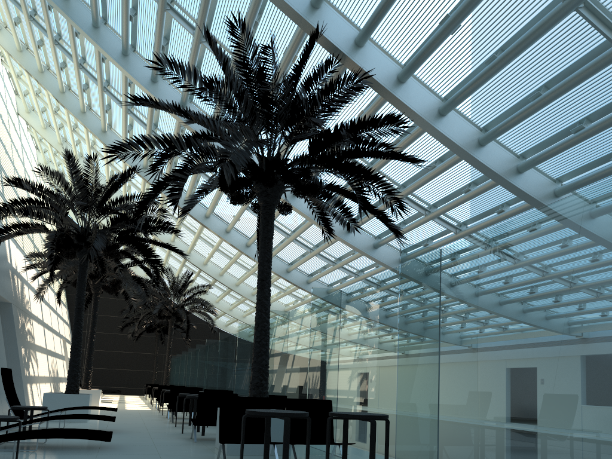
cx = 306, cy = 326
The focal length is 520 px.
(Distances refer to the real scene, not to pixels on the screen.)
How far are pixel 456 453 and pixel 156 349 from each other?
3106 cm

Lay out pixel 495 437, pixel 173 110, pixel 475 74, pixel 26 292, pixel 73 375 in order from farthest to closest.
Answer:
pixel 26 292 → pixel 73 375 → pixel 475 74 → pixel 173 110 → pixel 495 437

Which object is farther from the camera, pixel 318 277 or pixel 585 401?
pixel 318 277

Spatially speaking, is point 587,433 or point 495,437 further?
point 495,437

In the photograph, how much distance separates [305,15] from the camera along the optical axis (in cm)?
877

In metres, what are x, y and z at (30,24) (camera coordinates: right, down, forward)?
(-8.59, -9.43, 16.26)

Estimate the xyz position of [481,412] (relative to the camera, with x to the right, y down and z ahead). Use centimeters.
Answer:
(167, 81, 495)

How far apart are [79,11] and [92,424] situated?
34.7ft

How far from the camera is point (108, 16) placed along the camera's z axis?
13.5 metres

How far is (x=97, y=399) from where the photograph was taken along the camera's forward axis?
18.0 metres

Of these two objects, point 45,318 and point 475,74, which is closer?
point 475,74

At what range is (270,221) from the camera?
28.8ft

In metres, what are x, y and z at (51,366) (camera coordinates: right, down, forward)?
(-11.19, 1.74, 22.93)

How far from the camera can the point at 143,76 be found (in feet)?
45.5

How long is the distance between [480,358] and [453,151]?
19.8ft

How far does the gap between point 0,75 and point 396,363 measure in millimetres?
21747

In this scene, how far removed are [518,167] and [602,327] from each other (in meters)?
7.11

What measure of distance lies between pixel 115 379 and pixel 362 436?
32.1m

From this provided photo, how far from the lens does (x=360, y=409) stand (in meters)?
7.47

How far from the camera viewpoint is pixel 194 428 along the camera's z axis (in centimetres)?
934

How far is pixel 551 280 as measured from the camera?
14.0 ft

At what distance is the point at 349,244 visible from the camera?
1548cm

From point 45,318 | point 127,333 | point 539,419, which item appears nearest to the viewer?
point 539,419
